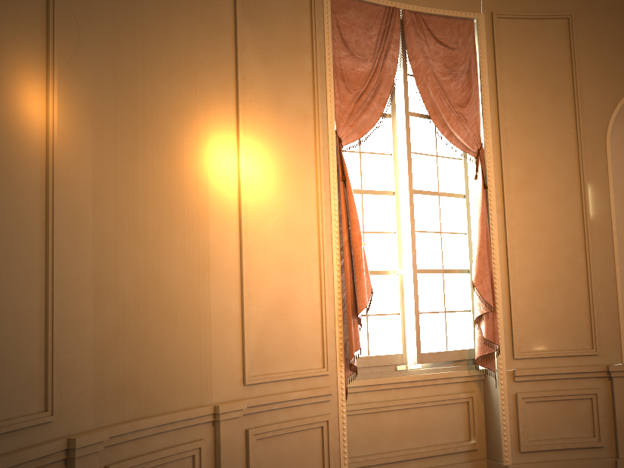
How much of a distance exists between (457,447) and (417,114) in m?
2.64

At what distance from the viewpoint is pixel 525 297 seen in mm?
5175

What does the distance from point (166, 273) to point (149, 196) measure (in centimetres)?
43

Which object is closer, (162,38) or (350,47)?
(162,38)

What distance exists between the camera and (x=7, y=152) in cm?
283

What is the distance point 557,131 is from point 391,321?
207cm

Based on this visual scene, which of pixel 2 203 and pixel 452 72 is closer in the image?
pixel 2 203

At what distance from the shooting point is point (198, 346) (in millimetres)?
3845

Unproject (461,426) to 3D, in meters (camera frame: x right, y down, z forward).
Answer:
(1.18, 1.52, 5.20)

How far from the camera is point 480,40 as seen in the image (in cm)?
539

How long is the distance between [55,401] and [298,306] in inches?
71.8

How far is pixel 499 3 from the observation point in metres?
5.46

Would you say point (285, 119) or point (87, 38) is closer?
point (87, 38)

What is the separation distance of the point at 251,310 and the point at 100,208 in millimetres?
1216

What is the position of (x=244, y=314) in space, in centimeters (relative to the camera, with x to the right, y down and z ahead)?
(-41, 49, 411)

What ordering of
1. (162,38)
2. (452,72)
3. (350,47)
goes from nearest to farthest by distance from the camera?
(162,38), (350,47), (452,72)

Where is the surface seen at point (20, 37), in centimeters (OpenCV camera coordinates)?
(-123, -83, 296)

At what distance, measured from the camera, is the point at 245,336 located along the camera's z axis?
4.11 metres

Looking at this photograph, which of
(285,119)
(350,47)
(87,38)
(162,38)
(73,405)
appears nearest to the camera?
(73,405)

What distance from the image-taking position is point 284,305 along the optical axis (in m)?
4.38

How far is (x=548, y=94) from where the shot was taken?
5392 mm

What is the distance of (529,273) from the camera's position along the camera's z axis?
205 inches

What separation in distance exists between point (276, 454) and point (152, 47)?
252 centimetres
